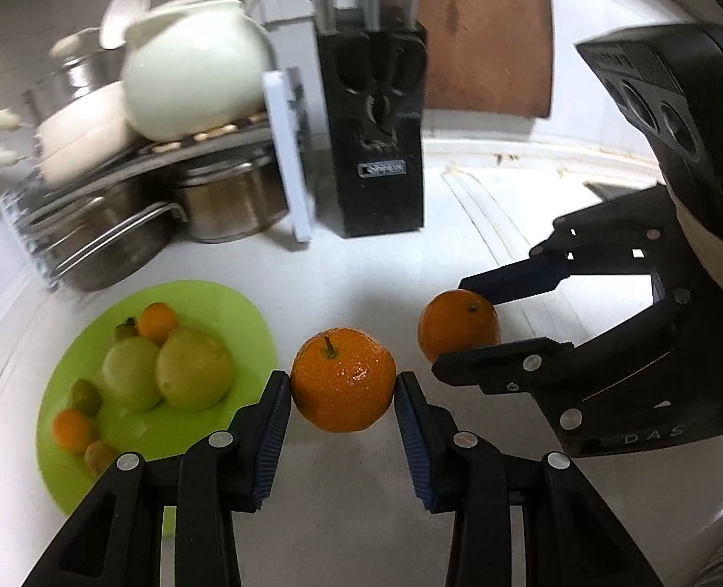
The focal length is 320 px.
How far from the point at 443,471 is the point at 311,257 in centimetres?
25.3

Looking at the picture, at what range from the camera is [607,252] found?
0.115 m

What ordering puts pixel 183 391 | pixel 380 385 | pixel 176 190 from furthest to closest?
pixel 176 190
pixel 183 391
pixel 380 385

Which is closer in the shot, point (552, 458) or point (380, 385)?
point (552, 458)

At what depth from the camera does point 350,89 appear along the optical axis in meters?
0.218

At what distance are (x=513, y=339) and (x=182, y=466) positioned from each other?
213 mm

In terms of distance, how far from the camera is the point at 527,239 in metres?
0.301

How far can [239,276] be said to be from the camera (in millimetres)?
289

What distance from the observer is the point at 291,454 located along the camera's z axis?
16.2cm

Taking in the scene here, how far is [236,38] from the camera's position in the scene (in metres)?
0.184

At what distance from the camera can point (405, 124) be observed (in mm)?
255

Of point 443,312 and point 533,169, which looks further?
point 533,169

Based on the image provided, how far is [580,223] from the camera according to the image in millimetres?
131

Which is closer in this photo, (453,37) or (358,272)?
(358,272)

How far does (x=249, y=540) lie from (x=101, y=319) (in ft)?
0.776

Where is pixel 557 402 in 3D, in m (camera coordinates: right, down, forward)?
(0.063, 0.034, 0.084)

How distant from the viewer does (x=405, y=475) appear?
0.150 meters

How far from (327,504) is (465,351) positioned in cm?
10.5

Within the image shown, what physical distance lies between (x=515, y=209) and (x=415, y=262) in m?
0.173

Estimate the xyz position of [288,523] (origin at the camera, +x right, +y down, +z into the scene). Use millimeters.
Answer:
(-36, 118, 131)

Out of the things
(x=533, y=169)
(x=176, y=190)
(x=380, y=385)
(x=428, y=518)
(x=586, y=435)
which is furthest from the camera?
(x=533, y=169)

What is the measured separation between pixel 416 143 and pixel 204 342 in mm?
238

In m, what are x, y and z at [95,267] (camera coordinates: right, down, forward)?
(-0.300, -0.032, 0.272)
